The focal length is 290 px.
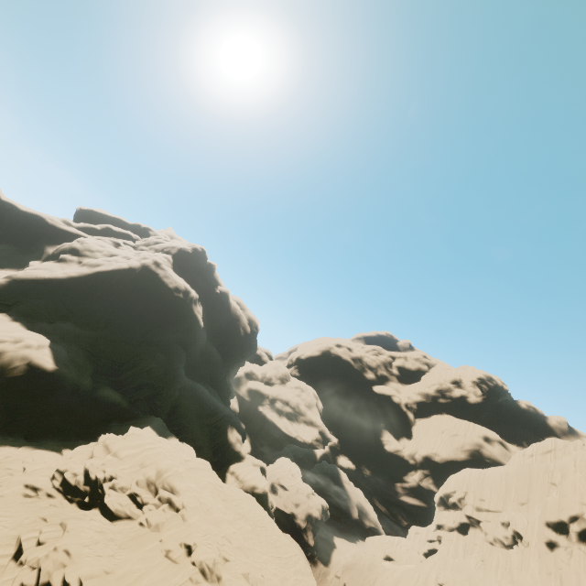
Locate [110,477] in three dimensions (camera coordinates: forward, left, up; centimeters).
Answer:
(2014, 1256, -1268)

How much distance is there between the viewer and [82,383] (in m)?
30.0

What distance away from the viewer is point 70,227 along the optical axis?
4775 cm

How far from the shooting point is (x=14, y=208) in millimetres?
43719

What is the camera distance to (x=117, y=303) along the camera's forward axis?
38.6 metres

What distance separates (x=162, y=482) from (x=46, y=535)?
23.8 feet

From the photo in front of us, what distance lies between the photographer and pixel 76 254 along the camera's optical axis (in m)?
42.0

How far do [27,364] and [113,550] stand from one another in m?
18.1

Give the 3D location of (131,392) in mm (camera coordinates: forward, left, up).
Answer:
(34594, 19081, -11729)

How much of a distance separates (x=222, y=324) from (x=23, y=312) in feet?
122

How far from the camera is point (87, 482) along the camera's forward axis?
19.7 metres

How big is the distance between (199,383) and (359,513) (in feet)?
178

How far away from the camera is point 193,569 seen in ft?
49.8

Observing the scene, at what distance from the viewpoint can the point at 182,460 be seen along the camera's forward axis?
27906mm

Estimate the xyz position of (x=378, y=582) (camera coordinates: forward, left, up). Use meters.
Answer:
(42.69, -12.47, -42.22)

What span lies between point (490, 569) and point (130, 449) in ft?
174

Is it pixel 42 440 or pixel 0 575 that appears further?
pixel 42 440

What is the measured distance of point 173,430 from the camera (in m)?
39.0

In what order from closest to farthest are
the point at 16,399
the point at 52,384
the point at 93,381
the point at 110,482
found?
the point at 110,482, the point at 16,399, the point at 52,384, the point at 93,381

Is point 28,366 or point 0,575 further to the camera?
point 28,366

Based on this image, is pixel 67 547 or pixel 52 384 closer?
pixel 67 547

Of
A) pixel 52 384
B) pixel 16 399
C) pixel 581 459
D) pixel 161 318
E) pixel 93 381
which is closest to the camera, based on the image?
pixel 16 399

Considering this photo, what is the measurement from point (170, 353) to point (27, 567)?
2965 cm
